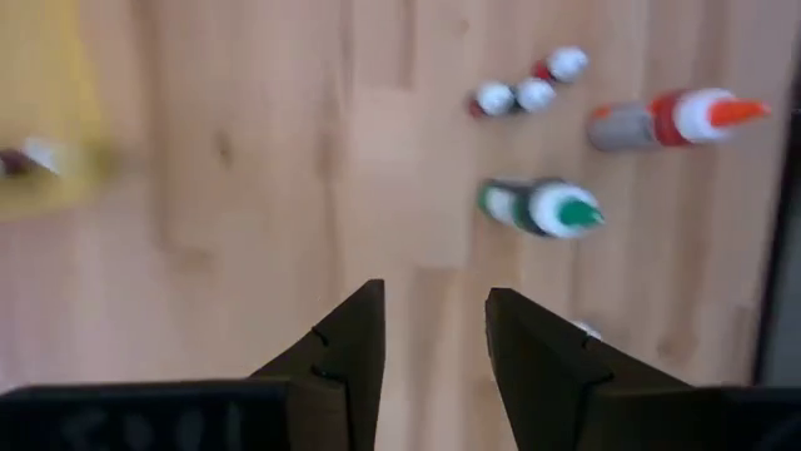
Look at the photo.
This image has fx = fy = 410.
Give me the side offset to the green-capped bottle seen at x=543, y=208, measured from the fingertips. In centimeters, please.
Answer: 6.4 cm right
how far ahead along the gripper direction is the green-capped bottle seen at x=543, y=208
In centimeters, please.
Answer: 11.0 cm
